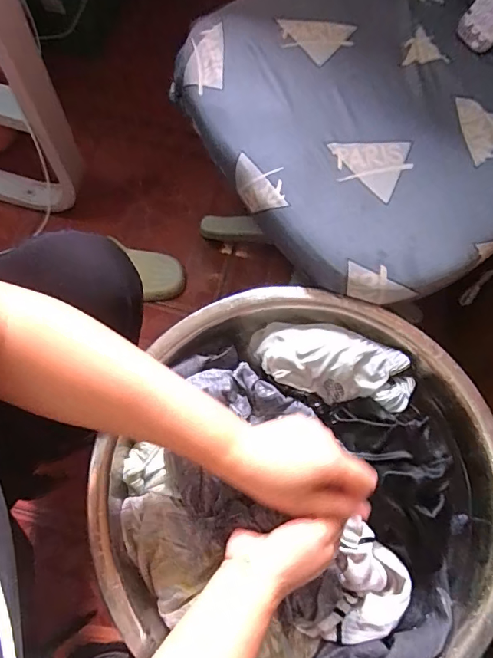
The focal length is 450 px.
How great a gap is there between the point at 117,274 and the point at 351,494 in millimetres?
273

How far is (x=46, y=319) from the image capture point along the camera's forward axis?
31.6 centimetres

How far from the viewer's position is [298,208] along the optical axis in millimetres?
458

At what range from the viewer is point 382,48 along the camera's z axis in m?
0.528

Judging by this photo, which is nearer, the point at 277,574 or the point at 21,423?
the point at 277,574

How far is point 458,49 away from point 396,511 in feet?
1.662

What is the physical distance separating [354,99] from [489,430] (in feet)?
1.221

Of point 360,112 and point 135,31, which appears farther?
point 135,31

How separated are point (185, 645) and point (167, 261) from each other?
645mm

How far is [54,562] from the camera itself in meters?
0.680

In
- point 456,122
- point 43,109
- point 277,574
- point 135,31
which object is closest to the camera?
point 277,574

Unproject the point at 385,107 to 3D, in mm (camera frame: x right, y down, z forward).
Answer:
(150, -239, 504)

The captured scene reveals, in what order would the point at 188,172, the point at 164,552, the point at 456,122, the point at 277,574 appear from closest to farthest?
the point at 277,574 → the point at 164,552 → the point at 456,122 → the point at 188,172

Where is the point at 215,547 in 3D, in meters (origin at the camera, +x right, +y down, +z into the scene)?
(-0.028, 0.197, 0.397)

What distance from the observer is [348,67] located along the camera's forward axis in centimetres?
51.9

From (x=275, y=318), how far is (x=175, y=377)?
16.1 cm

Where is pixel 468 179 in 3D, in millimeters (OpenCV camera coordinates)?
(225, -151, 474)

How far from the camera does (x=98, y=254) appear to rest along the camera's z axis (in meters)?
0.398

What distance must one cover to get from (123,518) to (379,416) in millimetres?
263

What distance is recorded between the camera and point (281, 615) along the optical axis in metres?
0.390

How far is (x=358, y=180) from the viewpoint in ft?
1.549

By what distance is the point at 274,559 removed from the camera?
32.5 centimetres

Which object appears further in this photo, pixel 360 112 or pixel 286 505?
pixel 360 112
